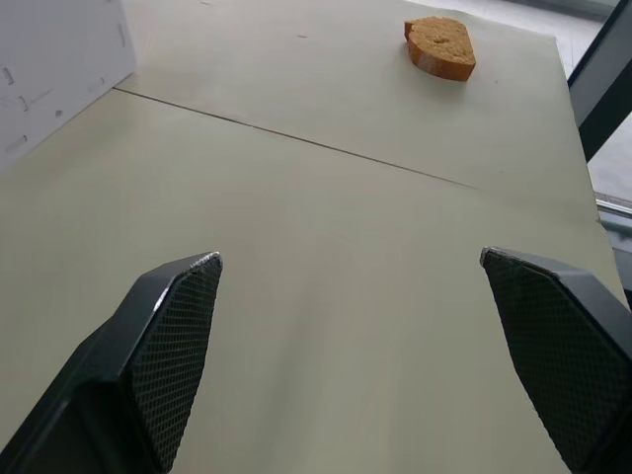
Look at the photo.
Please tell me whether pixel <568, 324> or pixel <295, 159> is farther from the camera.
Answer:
pixel <295, 159>
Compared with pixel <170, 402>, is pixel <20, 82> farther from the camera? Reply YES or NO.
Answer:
YES
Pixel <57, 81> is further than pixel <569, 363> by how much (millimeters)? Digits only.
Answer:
233
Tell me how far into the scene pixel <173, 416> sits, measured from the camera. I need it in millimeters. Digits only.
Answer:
69
